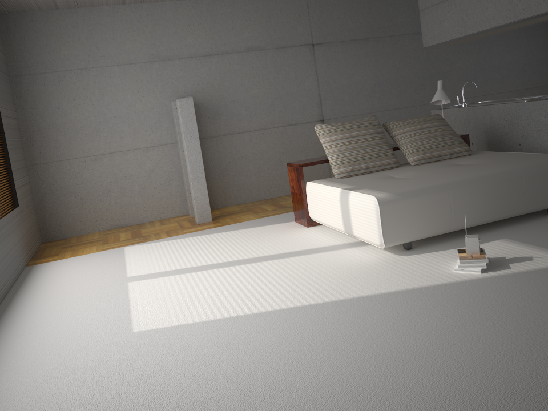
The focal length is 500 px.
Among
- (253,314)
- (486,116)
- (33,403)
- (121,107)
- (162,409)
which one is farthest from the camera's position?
(121,107)

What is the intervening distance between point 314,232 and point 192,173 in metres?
2.07

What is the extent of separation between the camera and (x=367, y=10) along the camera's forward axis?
26.6 ft

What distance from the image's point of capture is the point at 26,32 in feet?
21.8

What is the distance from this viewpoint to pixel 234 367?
2745 millimetres

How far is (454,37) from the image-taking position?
6.82 m

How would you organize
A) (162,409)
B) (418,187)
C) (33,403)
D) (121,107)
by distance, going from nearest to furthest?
(162,409) < (33,403) < (418,187) < (121,107)

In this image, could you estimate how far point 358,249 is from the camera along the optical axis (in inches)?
179

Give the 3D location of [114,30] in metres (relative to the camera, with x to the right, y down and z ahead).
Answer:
(-2.26, -2.48, 6.98)

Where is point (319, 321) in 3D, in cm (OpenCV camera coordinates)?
(28, 71, 316)

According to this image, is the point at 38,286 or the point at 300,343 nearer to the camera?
the point at 300,343

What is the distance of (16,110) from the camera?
674cm

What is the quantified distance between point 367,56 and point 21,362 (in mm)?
6815

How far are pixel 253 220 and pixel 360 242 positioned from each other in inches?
81.1

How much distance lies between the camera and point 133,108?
23.6 ft

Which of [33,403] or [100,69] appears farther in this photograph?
[100,69]

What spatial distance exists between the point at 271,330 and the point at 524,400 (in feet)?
4.74

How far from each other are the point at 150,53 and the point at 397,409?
628 centimetres

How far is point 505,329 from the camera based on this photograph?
2731mm

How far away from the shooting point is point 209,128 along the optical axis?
756cm

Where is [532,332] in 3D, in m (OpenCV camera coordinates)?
(1.33, 0.65, 2.65)

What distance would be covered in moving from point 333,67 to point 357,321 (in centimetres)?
579

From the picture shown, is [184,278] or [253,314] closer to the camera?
[253,314]
